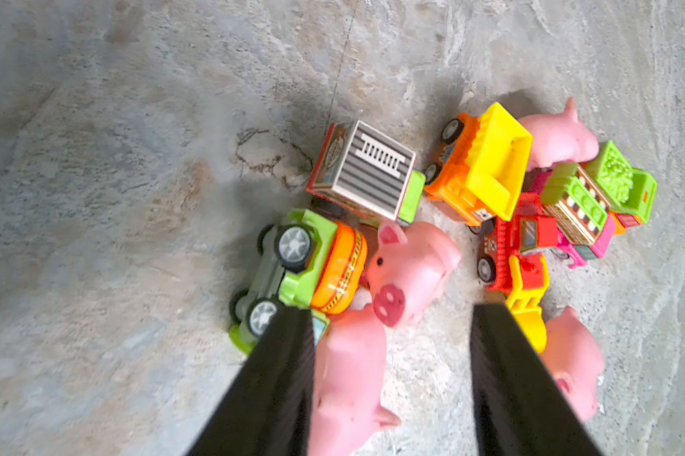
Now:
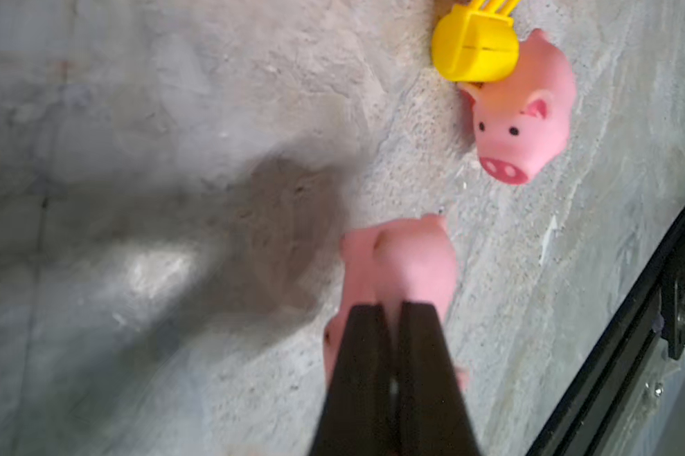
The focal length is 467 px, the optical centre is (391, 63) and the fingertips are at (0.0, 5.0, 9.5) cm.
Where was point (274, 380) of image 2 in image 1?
out of view
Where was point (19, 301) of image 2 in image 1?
out of view
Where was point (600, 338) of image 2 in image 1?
out of view
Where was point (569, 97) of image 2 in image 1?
[597, 365]
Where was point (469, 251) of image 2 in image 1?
out of view
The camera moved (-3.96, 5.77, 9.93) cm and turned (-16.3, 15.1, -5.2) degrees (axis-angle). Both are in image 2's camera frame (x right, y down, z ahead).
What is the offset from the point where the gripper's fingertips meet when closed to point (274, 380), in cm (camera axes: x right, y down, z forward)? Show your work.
In image 1: out of view, so can't triangulate
Depth by eye ≈ 11.6 cm
Right of the camera ≈ -2.9 cm
Down from the camera ≈ 7.4 cm
From the fingertips = (right, down, depth) − fingertips = (-2.9, 7.4, 11.6) − (0.0, 5.0, 9.5) = (-2.9, 2.4, 2.1) cm
Between the fingers? no
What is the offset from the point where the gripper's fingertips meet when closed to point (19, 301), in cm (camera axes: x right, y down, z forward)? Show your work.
In image 1: out of view, so can't triangulate
Depth by eye ≈ 8.1 cm
Right of the camera ≈ -6.5 cm
Down from the camera ≈ 3.9 cm
From the fingertips = (right, down, depth) − fingertips = (-6.5, 3.9, 8.1) − (0.0, 5.0, 9.5) = (-6.5, -1.1, -1.4) cm
Between the fingers? no
